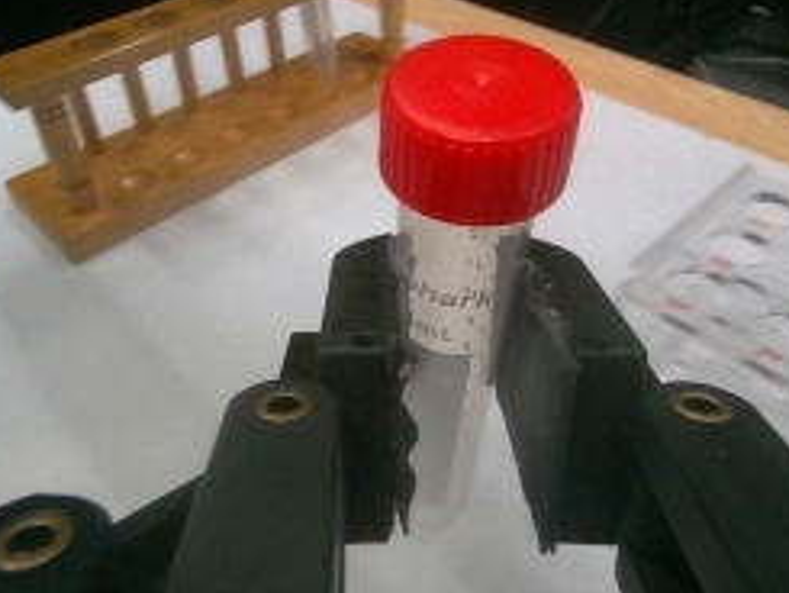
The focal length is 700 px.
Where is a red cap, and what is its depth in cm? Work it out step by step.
Location: (481, 111)
Edge pixels: (381, 130), (574, 130)
Apparent size = 574 - 381 = 193 px
True size ≈ 1.7 cm
Depth = focal length · true size / apparent size = 700 · 1.7 / 193 = 6.2 cm
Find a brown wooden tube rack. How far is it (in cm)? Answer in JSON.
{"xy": [120, 178], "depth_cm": 34.1}
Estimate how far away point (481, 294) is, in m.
0.07
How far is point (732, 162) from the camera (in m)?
0.36
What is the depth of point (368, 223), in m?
0.33
